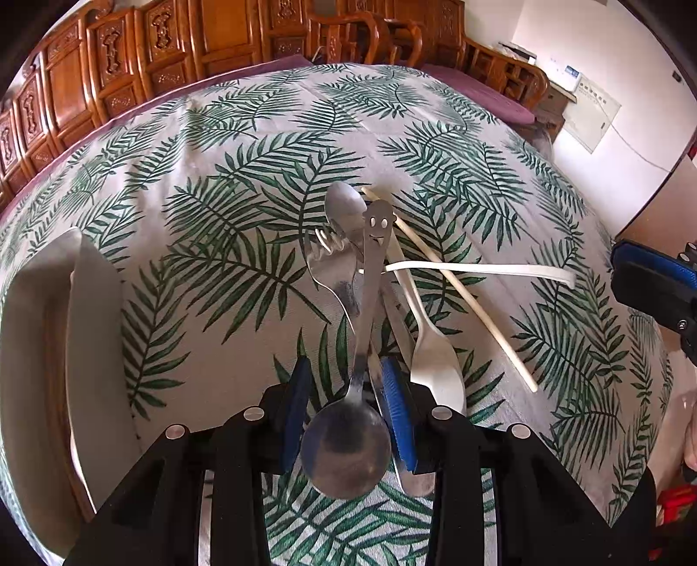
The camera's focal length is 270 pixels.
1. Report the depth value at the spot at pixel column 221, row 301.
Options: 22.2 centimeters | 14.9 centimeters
14.9 centimeters
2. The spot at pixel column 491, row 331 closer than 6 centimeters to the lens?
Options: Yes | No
No
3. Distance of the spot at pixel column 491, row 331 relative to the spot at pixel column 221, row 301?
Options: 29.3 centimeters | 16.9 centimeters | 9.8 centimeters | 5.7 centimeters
16.9 centimeters
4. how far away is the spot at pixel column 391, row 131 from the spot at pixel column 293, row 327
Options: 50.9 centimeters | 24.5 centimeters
24.5 centimeters
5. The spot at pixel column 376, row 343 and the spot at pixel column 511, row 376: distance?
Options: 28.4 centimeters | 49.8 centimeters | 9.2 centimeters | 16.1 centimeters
9.2 centimeters
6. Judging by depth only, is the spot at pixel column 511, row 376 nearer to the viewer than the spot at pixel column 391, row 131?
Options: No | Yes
Yes
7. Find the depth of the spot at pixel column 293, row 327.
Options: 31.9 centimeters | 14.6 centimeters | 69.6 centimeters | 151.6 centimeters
14.6 centimeters
